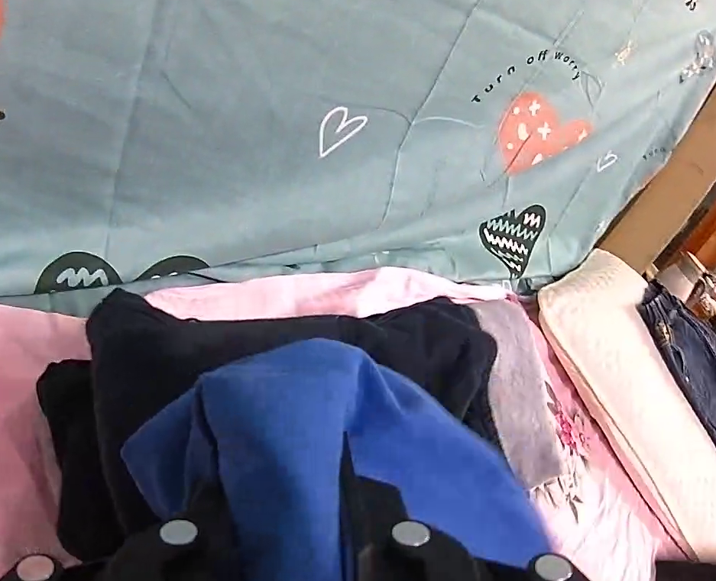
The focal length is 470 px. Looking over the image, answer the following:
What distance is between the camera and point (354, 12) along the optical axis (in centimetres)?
29.0

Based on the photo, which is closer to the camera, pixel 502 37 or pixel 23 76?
pixel 23 76

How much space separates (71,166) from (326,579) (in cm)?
30.8

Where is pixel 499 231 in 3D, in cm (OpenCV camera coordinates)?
(22.0, -9.2, 70.3)

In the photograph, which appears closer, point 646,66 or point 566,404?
point 646,66

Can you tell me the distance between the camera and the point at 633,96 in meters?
0.559

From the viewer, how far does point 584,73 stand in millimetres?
470

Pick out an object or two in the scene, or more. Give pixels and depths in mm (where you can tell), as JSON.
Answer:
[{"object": "blue pants", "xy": [291, 450]}, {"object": "white pillow", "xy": [635, 389], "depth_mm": 627}, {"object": "teal heart-print quilt", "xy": [215, 69], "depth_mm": 273}, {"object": "navy garment", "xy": [704, 389]}]

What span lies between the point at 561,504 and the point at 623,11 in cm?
59.2

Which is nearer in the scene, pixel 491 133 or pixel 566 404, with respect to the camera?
pixel 491 133

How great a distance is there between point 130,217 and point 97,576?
12.60 inches

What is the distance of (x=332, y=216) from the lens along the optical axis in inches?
16.90

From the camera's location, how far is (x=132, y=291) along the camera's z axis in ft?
1.155

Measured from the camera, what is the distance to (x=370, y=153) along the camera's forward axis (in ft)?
1.338

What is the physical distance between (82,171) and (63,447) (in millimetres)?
190

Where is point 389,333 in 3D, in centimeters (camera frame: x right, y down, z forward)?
(1.6, 2.1, 23.3)

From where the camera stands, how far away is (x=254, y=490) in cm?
9.1

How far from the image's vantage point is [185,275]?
0.385 metres
